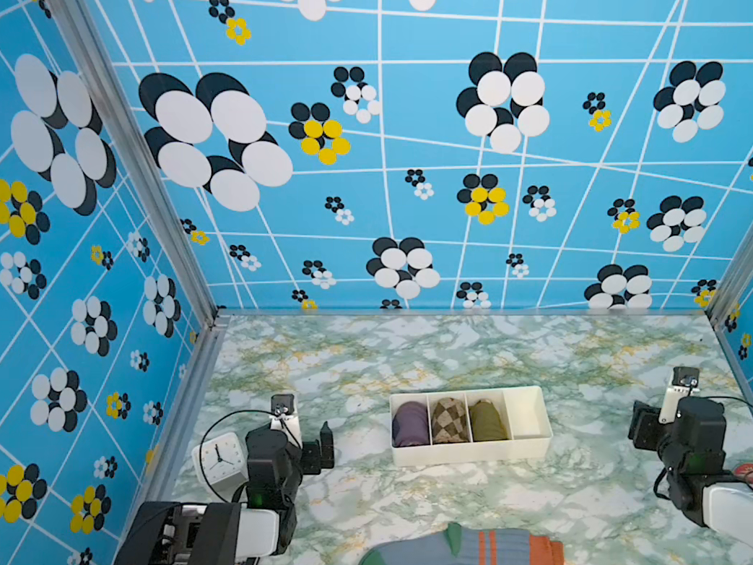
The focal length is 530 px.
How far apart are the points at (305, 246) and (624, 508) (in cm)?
81.2
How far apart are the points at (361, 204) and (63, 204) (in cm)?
49.6
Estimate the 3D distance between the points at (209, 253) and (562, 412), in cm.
81.0
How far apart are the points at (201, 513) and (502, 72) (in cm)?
79.1
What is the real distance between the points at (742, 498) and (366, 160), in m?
0.807
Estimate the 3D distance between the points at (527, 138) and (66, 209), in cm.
75.7
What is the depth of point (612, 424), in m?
1.038
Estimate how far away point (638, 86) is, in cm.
88.2
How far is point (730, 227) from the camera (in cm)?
107.8
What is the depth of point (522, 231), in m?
1.107
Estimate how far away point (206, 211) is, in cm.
105.9
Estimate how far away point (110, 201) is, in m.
0.904
